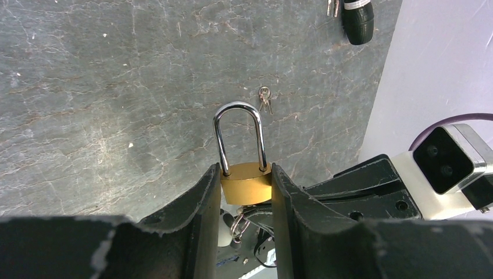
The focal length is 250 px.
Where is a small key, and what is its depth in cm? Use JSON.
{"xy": [264, 91], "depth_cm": 33.5}
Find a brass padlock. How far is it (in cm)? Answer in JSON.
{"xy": [245, 177], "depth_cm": 15.1}
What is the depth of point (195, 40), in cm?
25.0
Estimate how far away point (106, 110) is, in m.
0.214
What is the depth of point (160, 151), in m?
0.260
